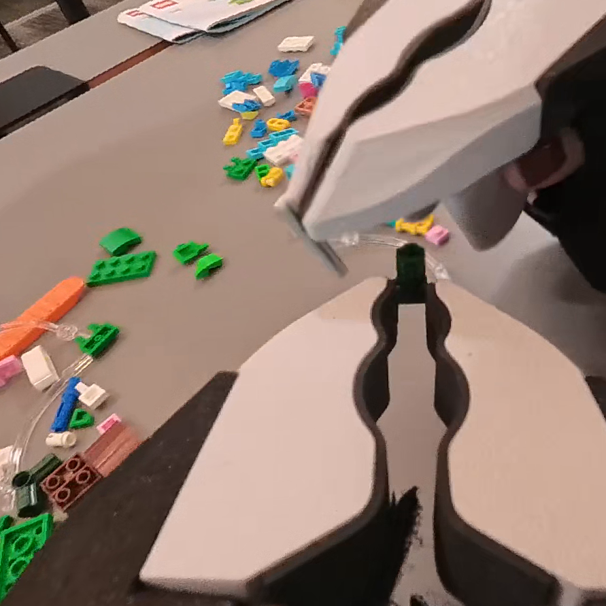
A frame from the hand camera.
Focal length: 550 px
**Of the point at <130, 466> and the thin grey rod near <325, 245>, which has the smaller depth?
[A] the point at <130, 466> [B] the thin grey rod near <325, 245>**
A

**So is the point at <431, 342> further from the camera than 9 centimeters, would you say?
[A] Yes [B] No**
A

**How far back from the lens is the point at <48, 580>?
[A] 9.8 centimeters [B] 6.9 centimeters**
B

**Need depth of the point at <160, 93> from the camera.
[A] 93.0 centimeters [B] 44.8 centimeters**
B

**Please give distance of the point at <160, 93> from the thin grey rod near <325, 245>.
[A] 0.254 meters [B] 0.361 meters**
B

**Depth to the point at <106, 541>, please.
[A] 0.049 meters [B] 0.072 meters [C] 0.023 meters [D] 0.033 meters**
B

